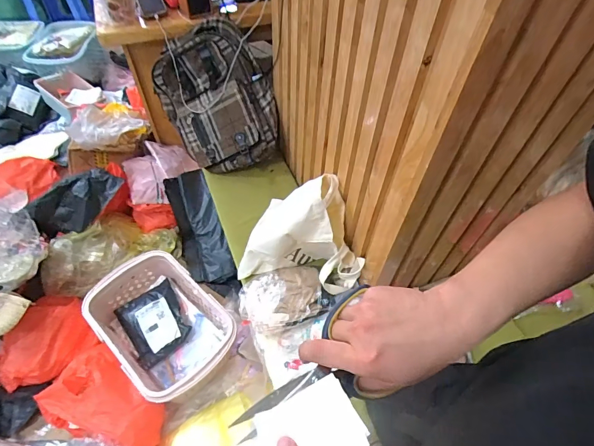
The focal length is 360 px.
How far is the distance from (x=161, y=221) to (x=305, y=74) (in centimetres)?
79.4

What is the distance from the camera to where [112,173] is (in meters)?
1.332

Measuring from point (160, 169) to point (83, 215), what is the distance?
0.318m

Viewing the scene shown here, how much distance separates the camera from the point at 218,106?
114.3 centimetres

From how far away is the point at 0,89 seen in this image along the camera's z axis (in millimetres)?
1649

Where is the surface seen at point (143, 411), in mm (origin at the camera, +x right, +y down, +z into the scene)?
(-420, 514, 982)

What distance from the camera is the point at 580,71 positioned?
0.519 m

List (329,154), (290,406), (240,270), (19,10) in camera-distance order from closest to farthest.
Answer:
(290,406) → (329,154) → (240,270) → (19,10)

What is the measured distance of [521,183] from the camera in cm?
74.4

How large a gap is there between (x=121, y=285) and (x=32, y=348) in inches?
11.46

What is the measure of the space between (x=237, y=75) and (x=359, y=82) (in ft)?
1.814

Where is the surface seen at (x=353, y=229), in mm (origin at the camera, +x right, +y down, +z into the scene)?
(138, 17, 885)

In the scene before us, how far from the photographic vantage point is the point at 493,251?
1.182ft

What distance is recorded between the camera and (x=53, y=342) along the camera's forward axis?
1065 mm

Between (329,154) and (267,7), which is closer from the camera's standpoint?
(329,154)

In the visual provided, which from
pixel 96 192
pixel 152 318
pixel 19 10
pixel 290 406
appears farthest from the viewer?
pixel 19 10

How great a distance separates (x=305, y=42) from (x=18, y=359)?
1184mm

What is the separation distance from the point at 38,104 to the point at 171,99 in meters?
1.040

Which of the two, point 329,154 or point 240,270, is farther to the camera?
point 240,270

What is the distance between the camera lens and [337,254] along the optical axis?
0.871 meters

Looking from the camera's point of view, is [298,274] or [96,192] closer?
[298,274]

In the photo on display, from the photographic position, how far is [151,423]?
3.179 feet

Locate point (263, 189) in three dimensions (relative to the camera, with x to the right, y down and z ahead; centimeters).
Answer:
(-11.1, -11.0, 119.6)
